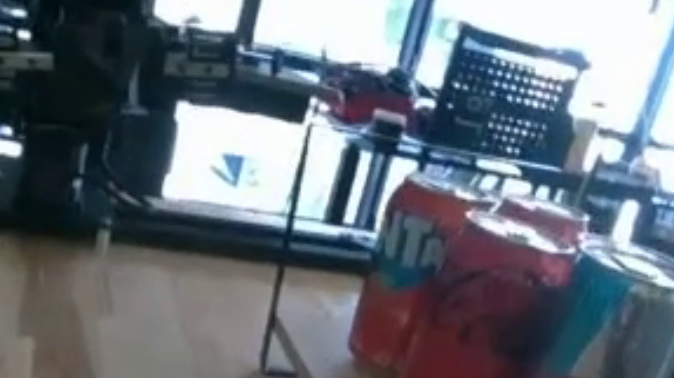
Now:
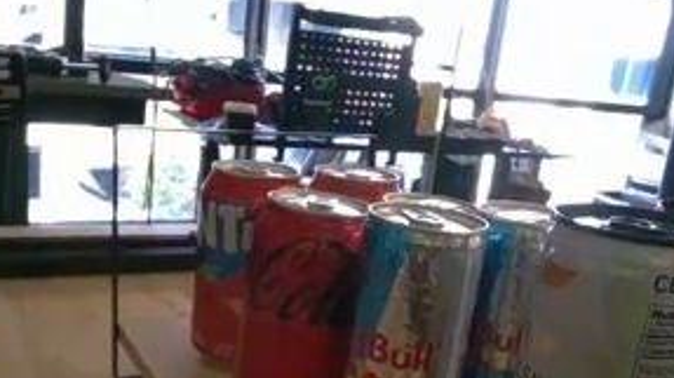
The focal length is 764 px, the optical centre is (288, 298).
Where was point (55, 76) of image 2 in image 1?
[230, 62]
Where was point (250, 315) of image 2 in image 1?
[426, 332]
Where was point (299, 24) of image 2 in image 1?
[463, 42]
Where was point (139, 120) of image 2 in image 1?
[301, 117]
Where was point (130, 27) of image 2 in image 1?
[299, 24]
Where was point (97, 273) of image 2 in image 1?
[250, 259]
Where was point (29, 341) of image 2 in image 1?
[182, 315]
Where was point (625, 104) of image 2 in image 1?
out of view
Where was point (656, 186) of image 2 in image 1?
out of view
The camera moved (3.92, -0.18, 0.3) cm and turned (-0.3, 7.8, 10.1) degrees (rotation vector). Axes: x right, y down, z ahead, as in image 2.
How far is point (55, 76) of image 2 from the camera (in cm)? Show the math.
In image 1: (230, 62)
Lens distortion: small
With the camera's turn undone = (230, 62) rotated by (0.3, -7.8, -10.1) degrees = (82, 75)
Disparity in x = 82 − 55 = 27 px
Pixels from centre = 82 − 288 = -206 px
Depth = (focal length × move right − pixels from centre × move ahead) / disparity = (764 × 3.92 − (-206) × 0.3) / 27 = (2994.88 − (-61.8)) / 27 = 3056.68 / 27 = 113.2 cm
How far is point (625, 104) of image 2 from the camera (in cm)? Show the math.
In image 1: out of view, so can't triangulate
Depth by eye ≈ 500.0 cm
